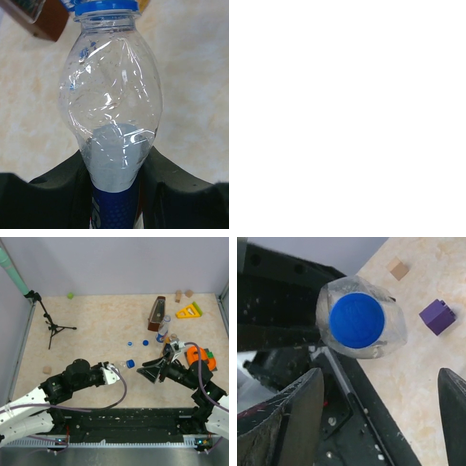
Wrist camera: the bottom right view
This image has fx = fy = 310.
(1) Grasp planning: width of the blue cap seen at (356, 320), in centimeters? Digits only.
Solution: 2.9
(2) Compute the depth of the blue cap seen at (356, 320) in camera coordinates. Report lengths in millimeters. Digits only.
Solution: 162
